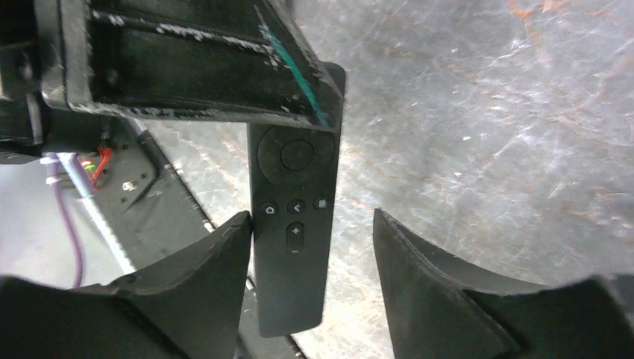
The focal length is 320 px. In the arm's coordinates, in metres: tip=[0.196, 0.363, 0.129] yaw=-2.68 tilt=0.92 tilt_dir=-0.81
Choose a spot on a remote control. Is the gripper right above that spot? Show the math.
Remote control: at (294, 153)
Going straight down, the gripper lands at: (312, 217)
Error right in the picture ≈ 0.002 m
Error up in the picture ≈ 0.028 m
Picture right, in the arm's axes = (cos(yaw), sin(yaw)) = (cos(-2.68), sin(-2.68)) = (-0.895, -0.445)
Picture up, in the arm's axes = (-sin(yaw), cos(yaw)) = (0.445, -0.895)
Move = error right × picture right + error up × picture up = 0.002 × (-0.895, -0.445) + 0.028 × (0.445, -0.895) = (0.011, -0.026) m
Goal = tip + move = (0.196, 0.363) + (0.011, -0.026) = (0.207, 0.337) m
Distance to move = √(0.011² + (-0.026)²) = 0.028 m
Lined up (within 0.02 m)? 0.028 ≥ 0.02, so no
